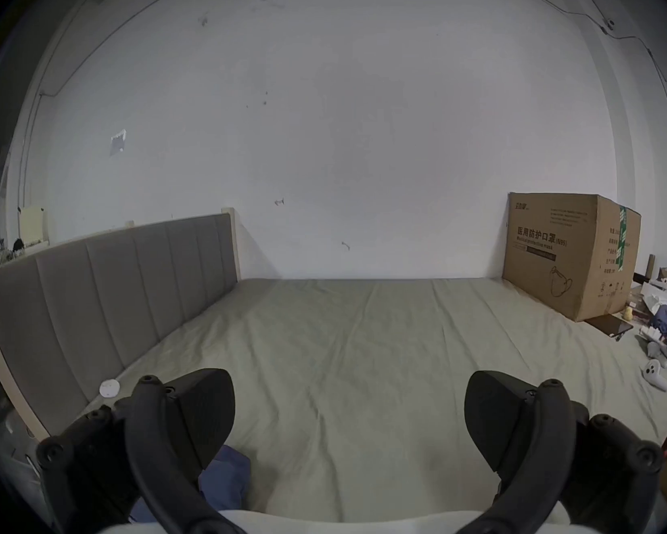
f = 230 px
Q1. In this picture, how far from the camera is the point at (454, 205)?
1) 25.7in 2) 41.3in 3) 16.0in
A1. 2)

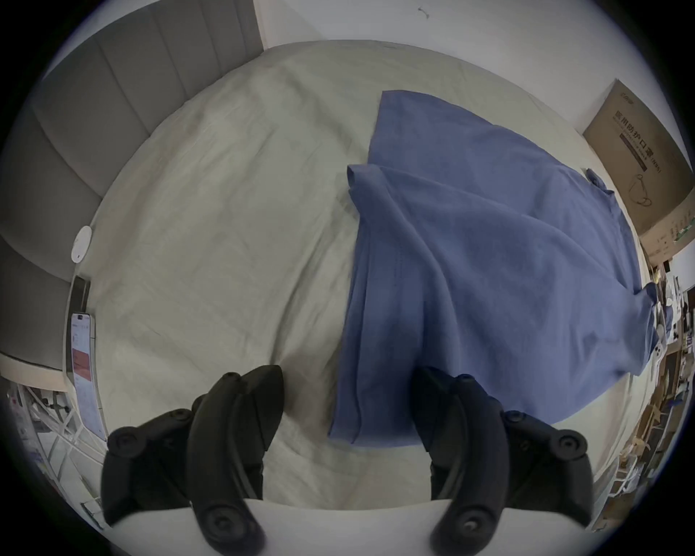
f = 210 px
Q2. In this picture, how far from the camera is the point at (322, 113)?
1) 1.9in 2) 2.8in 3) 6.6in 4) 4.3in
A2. 3)

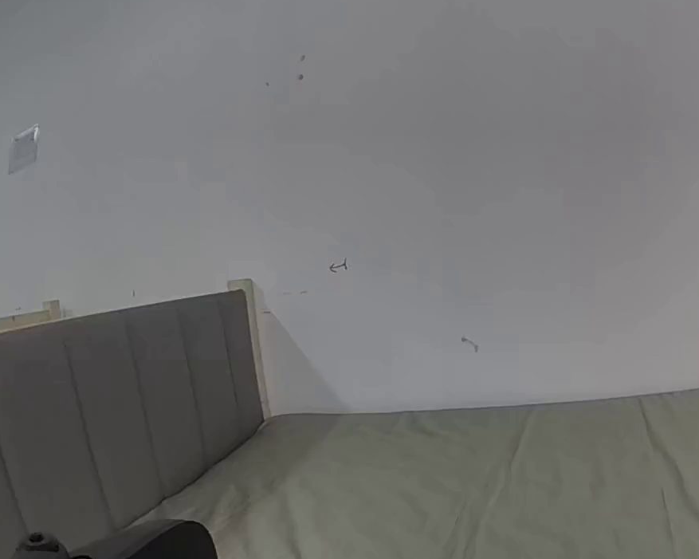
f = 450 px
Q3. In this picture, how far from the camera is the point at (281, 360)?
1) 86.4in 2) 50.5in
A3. 2)

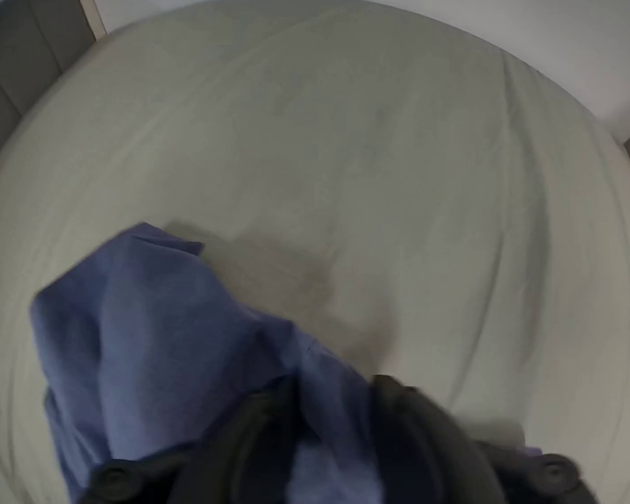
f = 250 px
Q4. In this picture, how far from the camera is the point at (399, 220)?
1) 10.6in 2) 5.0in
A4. 2)

